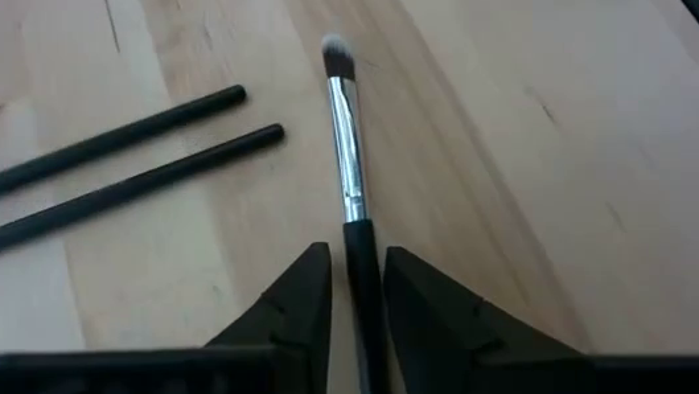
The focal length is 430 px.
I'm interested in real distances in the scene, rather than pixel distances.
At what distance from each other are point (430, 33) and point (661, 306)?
0.090m

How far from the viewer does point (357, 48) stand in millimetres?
124

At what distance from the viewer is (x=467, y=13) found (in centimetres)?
12.3

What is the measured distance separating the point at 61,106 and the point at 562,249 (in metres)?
0.153

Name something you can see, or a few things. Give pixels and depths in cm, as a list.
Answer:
- slim dark makeup brush [345, 132]: 11.7 cm

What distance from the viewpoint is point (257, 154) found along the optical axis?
12.1 centimetres

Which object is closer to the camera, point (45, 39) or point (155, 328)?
point (155, 328)

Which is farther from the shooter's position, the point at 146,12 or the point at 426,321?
the point at 146,12

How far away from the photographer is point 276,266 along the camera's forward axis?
0.375 ft

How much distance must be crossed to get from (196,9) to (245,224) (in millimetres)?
72

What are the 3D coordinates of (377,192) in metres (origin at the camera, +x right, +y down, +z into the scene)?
(0.007, -0.001, 0.115)

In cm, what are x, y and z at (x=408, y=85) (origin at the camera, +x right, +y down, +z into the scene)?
(1.6, -3.1, 12.0)

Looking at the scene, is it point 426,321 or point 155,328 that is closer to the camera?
point 426,321

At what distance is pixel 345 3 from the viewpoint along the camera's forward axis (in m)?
0.127

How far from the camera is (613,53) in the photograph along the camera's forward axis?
4.57 inches

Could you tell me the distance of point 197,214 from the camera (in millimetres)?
119

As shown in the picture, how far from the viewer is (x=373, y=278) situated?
10.9 centimetres

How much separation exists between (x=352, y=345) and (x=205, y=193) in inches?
2.28
